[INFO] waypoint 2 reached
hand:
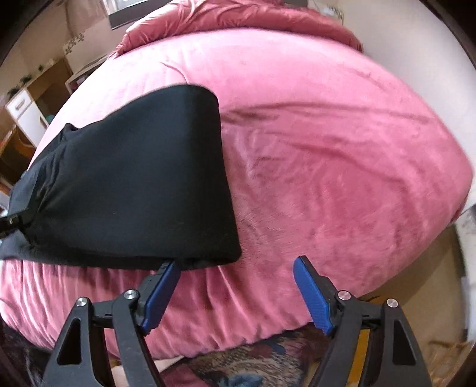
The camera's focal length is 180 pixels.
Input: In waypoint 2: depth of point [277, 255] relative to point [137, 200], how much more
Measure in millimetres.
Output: The distance from the camera to point [277, 255] exceeds that to point [137, 200] by 44 mm.
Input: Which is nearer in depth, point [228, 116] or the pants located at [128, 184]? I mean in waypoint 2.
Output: When point [228, 116] and the pants located at [128, 184] are compared by distance to the camera, the closer is the pants located at [128, 184].
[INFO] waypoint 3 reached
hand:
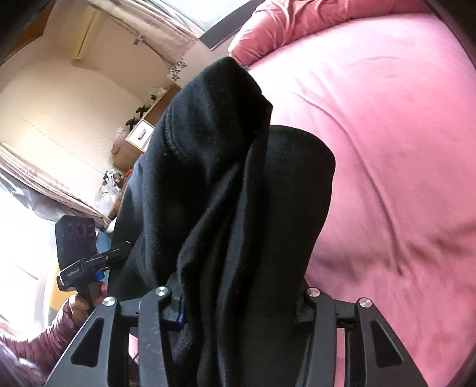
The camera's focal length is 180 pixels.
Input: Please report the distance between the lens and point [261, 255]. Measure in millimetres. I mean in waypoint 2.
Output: Looking through the camera, point [261, 255] is about 157 mm away.
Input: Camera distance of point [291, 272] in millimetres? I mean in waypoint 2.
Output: The scene depth at point [291, 272] is 150 mm.
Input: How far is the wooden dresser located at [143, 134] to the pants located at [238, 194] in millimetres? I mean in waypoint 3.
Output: Taking depth into account, the wooden dresser located at [143, 134] and the pants located at [238, 194] are 1616 mm apart.
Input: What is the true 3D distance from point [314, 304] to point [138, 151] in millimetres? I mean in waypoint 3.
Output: The real-world distance between point [314, 304] and point [138, 151] is approximately 1582 mm.
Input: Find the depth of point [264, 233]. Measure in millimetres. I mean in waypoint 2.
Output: Relative to the camera, point [264, 233] sits at a depth of 165 mm.
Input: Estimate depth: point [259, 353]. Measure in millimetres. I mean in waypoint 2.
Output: Seen from the camera, point [259, 353] lies at a depth of 131 mm.
